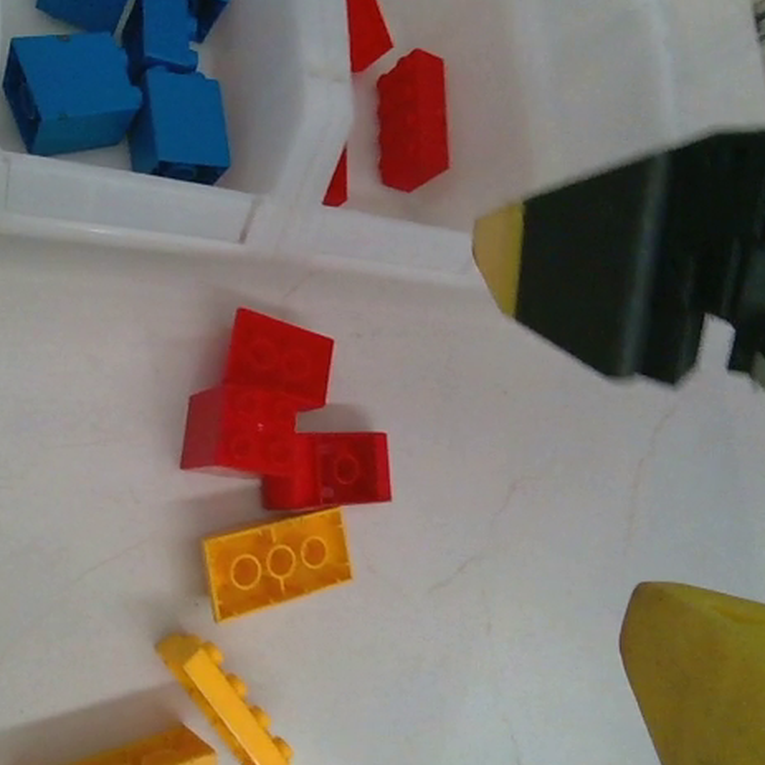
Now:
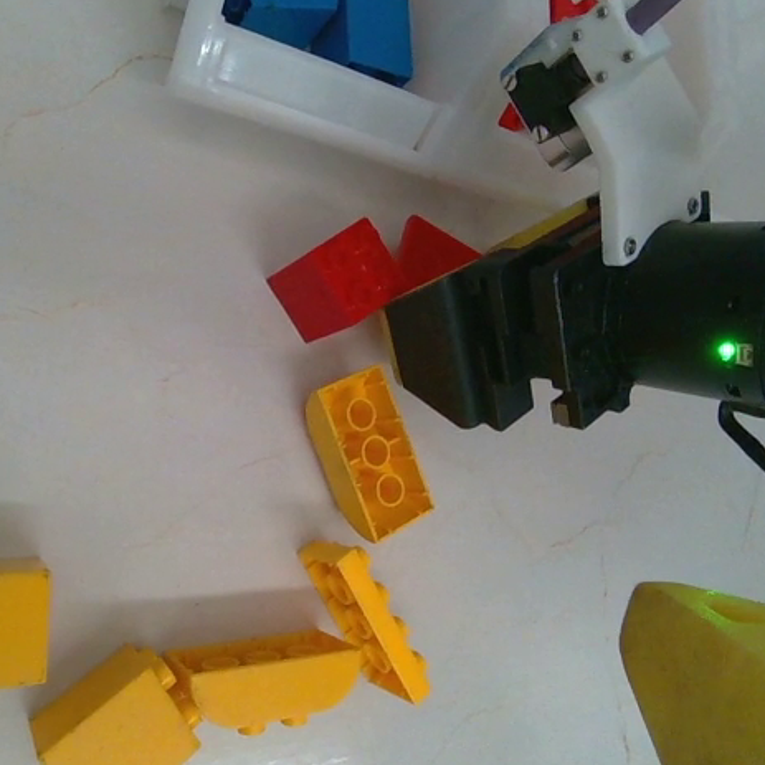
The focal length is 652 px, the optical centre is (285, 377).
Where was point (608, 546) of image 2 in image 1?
[489, 578]
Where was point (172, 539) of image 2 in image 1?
[11, 663]
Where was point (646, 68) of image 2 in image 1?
moved
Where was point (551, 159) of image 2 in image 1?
moved
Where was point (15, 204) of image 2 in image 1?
out of view
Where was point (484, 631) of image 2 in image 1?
[365, 690]
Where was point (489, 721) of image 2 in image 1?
out of view
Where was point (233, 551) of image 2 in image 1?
[82, 662]
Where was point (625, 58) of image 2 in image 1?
moved
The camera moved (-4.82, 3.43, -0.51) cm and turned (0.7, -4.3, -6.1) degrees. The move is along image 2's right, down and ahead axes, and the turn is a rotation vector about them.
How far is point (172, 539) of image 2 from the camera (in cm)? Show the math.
Same point in image 1: (11, 663)
Lens distortion: small
Without the rotation = (11, 663) rotated by (-0.7, 4.3, 6.1) degrees = (37, 636)
Shift in x = 37 - 172 = -135 px
Pixels from centre = 37 - 285 = -248 px
Depth = (focal length · move right - pixels from centre · move ahead) / shift = (652 · (-4.82) - (-248) · (-0.51)) / (-135) = (-3142.64 - 126.48) / (-135) = -3269.12 / (-135) = 24.2 cm
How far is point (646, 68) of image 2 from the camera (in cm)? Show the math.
Same point in image 1: it moved, so can't triangulate
Depth by eye ≈ 19.1 cm
